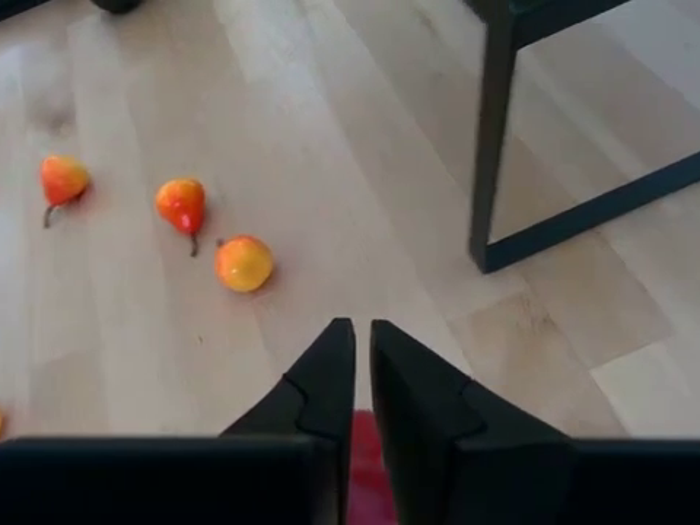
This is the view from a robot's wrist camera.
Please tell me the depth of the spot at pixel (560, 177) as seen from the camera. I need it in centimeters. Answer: 28.0 cm
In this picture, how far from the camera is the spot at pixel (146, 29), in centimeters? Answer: 41.6 cm
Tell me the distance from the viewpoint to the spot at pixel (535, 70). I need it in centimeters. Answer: 32.1 cm
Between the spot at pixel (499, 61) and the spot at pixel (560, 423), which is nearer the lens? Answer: the spot at pixel (499, 61)
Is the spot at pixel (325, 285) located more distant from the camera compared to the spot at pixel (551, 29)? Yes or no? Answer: yes
